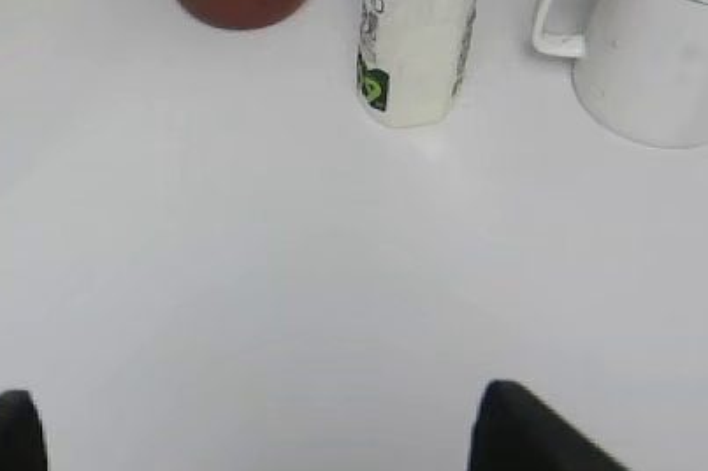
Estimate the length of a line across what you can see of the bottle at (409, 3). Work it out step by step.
True span: about 5.3 cm
Edges: (362, 0), (476, 9)
Span in pixels = sqrt((476 - 362)^2 + (9 - 0)^2) = 114 px
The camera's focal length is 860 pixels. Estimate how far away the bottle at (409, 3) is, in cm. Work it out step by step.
Distance from the camera = focal length * true span / span in pixels = 860 * 5.3 / 114 = 40.0 cm
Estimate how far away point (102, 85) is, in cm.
47.4
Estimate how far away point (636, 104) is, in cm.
42.4
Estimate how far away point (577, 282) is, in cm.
39.3
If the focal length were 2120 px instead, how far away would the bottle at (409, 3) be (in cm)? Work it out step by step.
Distance from the camera = focal length * true span / span in pixels = 2120 * 5.3 / 114 = 98.6 cm
